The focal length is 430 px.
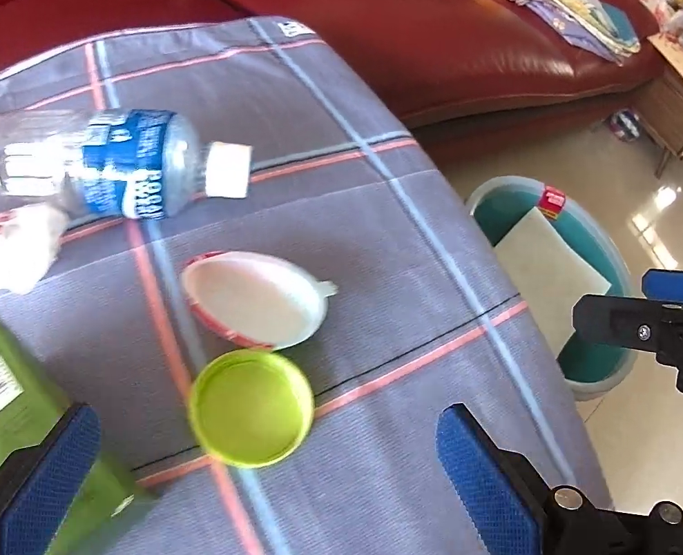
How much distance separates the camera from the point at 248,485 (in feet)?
0.570

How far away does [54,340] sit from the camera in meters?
0.183

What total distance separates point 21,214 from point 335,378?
0.191 m

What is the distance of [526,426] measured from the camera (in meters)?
0.222

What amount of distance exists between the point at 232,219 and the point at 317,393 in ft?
0.377

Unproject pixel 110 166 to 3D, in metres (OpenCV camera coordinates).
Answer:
(-0.113, -0.057, 0.185)

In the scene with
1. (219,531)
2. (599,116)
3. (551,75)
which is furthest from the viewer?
(599,116)

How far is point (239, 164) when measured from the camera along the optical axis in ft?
0.700

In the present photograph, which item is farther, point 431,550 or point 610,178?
point 610,178

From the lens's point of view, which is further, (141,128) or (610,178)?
(610,178)

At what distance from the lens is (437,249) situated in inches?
10.65

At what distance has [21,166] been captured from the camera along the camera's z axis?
0.573 feet

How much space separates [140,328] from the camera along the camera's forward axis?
19.9 cm

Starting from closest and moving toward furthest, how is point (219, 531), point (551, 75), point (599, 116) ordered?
point (219, 531)
point (551, 75)
point (599, 116)

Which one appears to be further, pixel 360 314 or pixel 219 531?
pixel 360 314

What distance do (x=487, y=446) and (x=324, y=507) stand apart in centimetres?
11.6

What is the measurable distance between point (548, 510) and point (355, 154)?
0.270 meters

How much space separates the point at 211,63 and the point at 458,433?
1.169ft

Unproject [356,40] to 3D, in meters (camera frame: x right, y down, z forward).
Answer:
(0.035, -0.342, 0.550)

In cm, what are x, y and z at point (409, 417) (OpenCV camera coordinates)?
(3.6, 7.1, 20.9)

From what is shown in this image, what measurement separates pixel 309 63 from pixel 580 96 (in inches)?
35.01

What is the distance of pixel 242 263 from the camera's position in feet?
0.697

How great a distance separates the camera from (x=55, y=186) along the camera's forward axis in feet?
0.605
